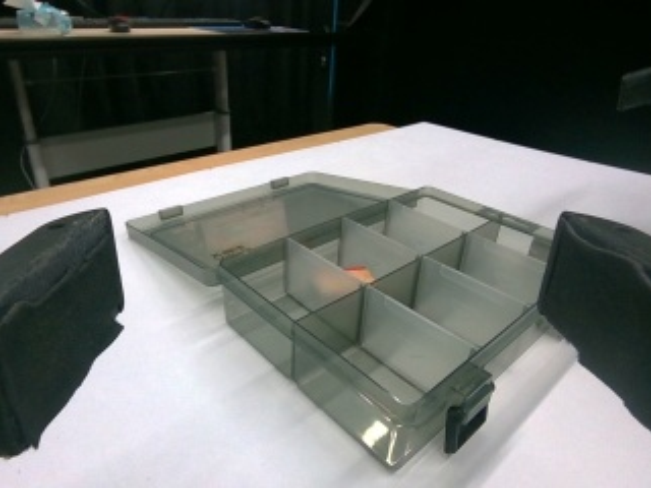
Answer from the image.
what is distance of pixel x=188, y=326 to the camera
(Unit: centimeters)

25.6 cm

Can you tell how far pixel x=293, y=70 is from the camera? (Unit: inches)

70.5 in

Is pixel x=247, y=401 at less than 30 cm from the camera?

yes

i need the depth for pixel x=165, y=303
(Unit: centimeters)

27.4 cm

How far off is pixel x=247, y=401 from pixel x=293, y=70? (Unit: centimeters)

176.8 cm

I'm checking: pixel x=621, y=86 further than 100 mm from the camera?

yes

